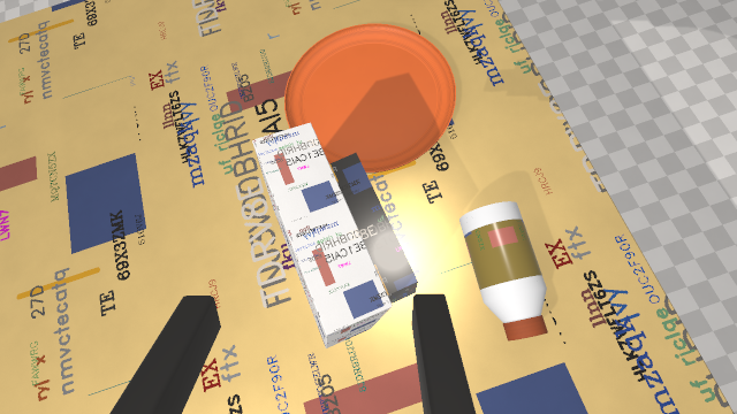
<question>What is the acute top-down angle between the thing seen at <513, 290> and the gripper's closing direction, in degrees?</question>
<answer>79</answer>
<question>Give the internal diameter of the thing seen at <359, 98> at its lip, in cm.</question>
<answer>16.9</answer>
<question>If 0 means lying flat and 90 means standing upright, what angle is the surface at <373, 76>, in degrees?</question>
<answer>0</answer>
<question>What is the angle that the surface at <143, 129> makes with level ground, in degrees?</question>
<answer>0</answer>
